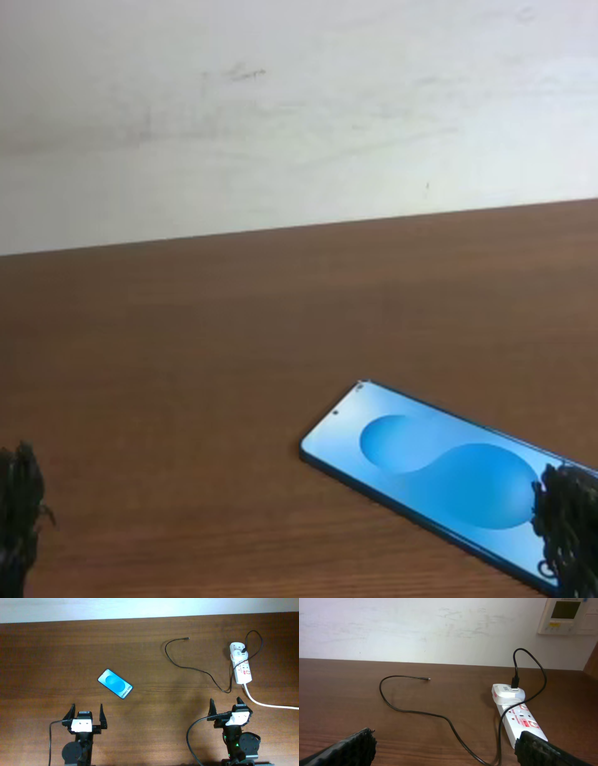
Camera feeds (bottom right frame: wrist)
Relative to the gripper, the strip at (522,723) is on the right.
Centering the tool tip on the adapter at (508,693) calls for a sideways translation of 0.14m to the right.
In the gripper's forward direction, the gap from the tips to the adapter at (508,693) measures 0.24m.
